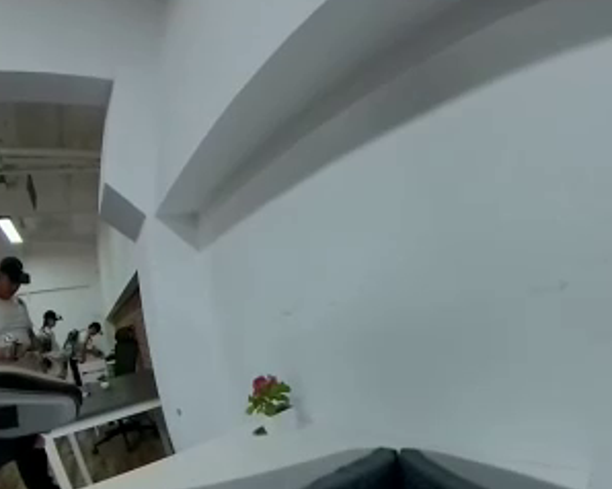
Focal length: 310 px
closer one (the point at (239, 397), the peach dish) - Peach dish not found.
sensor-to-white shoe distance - Not in frame.
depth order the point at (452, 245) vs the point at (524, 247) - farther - The point at (452, 245).
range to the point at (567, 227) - 11.6 inches.
